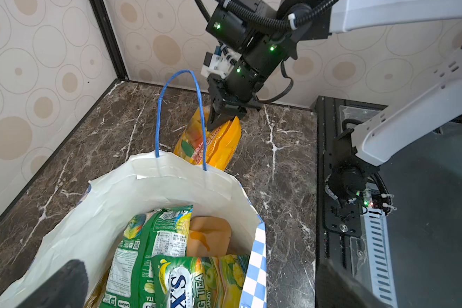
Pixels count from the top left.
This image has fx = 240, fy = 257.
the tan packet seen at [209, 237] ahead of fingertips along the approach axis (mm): 203
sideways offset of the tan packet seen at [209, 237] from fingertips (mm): right: 14
